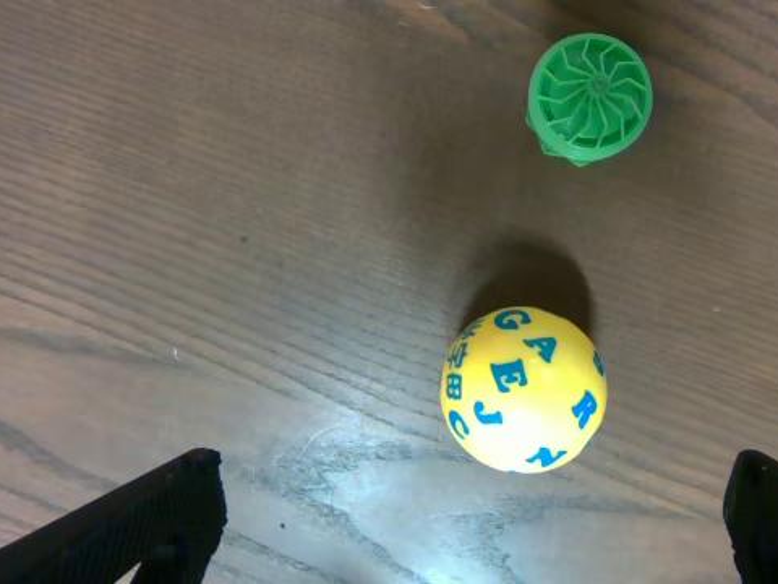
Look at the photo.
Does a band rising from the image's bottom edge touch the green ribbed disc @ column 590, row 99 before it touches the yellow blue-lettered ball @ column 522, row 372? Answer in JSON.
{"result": "no"}
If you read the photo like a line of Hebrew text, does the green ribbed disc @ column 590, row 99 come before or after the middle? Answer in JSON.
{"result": "before"}
